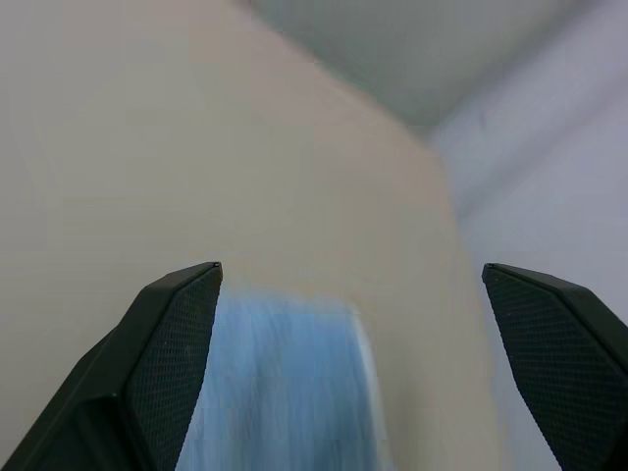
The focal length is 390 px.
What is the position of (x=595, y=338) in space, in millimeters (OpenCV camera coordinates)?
(47, 17, 63)

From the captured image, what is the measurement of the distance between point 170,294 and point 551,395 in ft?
0.249

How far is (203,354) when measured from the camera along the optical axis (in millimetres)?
90

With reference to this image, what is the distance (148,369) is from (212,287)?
0.035 meters

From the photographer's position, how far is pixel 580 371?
6.6 centimetres

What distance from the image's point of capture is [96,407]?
56mm

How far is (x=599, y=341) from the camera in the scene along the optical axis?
0.063 metres

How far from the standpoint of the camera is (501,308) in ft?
0.308

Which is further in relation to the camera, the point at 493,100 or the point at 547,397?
the point at 493,100

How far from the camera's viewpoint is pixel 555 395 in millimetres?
73

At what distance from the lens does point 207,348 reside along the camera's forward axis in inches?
3.65

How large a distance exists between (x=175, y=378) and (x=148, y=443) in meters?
0.012

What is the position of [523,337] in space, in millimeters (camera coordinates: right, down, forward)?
(47, 22, 84)

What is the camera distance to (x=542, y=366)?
0.254ft

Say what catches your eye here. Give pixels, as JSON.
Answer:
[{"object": "towel", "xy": [285, 392]}]

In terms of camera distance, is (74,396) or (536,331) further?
(536,331)
